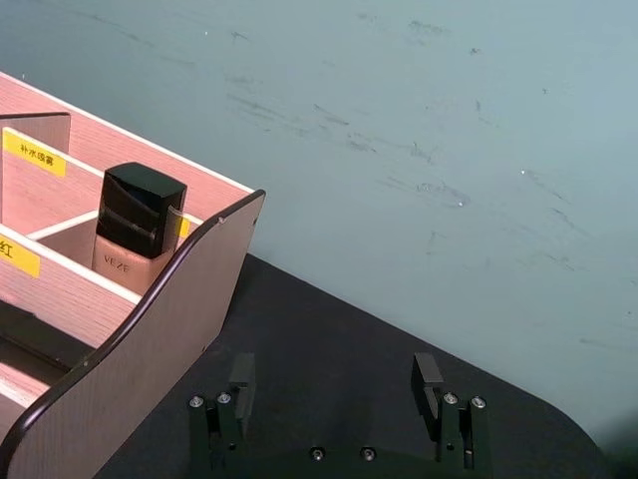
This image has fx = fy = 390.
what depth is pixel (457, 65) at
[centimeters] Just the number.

35.4

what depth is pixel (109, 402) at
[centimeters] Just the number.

18.8

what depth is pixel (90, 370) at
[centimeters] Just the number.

15.7

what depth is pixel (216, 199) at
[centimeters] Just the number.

28.3

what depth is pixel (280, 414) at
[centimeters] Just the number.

28.4

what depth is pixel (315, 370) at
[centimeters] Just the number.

33.3

